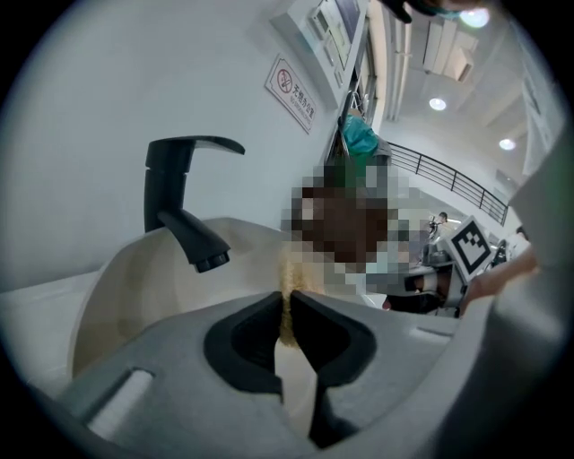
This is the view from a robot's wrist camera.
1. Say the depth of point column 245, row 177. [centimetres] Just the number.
29.5
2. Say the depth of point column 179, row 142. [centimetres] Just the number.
7.8
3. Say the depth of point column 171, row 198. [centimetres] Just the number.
10.4
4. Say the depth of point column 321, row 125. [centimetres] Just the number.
45.7
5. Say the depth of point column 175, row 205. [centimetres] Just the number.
10.8
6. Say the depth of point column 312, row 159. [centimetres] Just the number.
50.5
